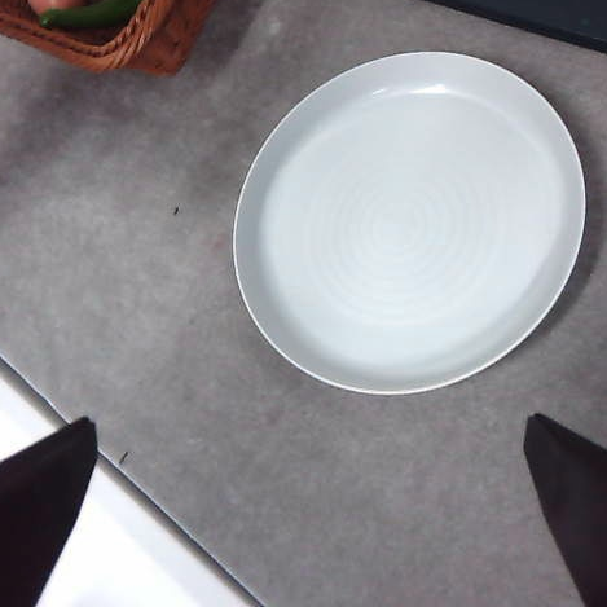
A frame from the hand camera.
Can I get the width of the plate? Just about 18.6 cm.
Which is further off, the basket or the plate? The basket is deeper.
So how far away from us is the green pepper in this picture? The depth is 39.7 cm.
